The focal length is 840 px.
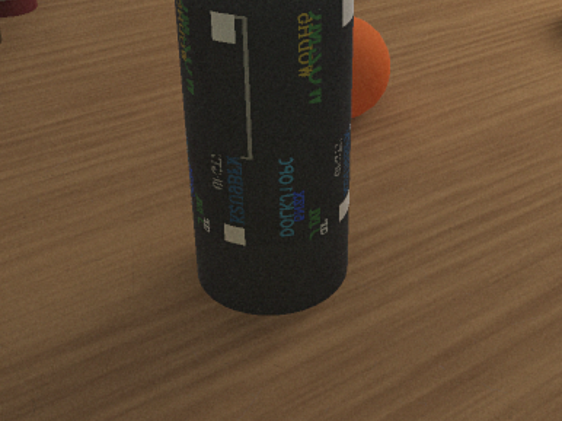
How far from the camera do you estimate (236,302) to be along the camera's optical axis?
0.41 m

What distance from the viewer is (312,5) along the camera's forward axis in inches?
12.70

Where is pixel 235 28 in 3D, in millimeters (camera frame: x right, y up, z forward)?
(-18, 70, 324)

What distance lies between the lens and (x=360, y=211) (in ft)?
1.55

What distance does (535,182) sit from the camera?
1.617 feet

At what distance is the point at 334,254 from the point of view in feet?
1.32

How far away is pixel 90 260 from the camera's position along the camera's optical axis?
444mm

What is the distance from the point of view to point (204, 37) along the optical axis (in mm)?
334

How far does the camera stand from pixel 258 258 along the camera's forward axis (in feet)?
1.27

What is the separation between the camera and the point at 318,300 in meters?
0.41

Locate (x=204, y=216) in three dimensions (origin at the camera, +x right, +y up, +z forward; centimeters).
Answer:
(-3.5, -0.2, 39.0)

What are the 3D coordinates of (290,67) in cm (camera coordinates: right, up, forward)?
(0.4, 5.7, 33.4)
